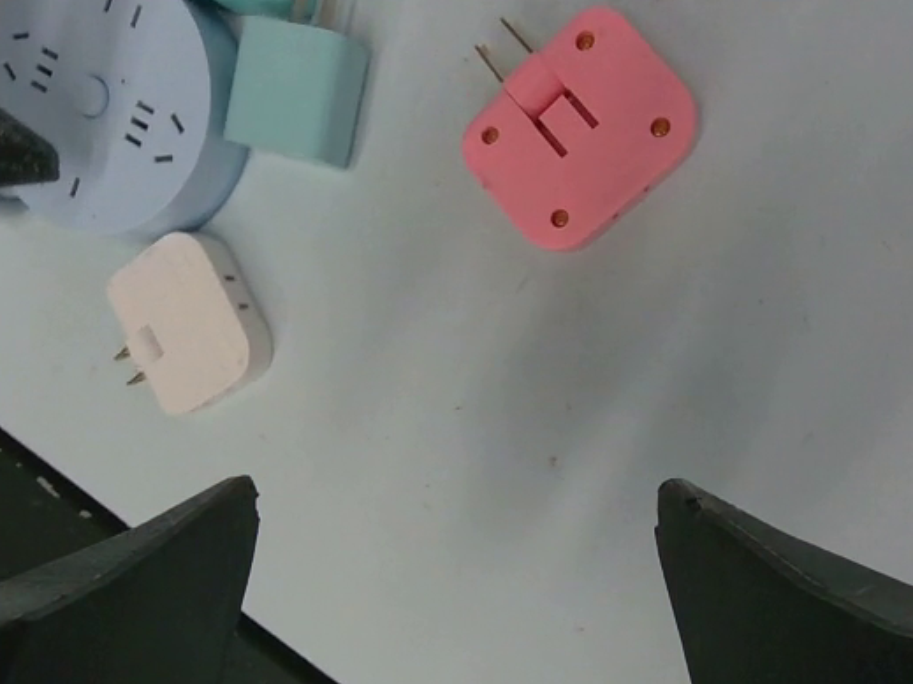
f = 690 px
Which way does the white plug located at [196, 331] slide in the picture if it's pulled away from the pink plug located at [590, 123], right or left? Left
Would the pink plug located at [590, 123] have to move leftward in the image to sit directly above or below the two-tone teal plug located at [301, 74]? Yes
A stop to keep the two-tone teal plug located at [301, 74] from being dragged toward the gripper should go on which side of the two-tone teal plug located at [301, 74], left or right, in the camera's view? Right
